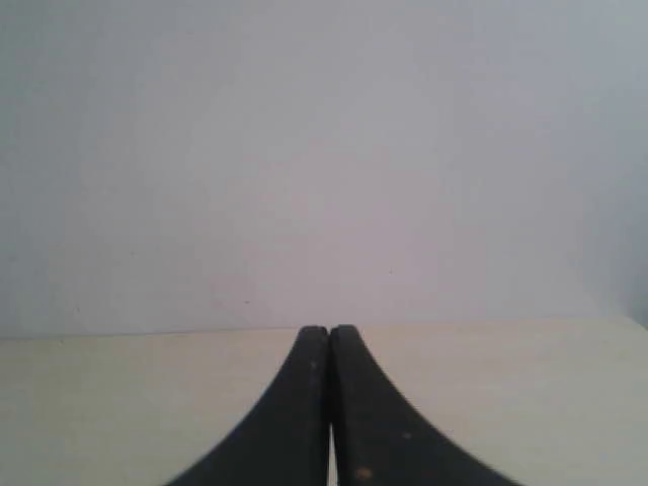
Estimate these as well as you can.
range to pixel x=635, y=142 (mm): 637
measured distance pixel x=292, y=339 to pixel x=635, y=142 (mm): 509
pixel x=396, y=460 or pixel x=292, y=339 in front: pixel x=396, y=460
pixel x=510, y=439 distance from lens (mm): 462
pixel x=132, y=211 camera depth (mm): 658
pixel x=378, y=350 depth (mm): 626
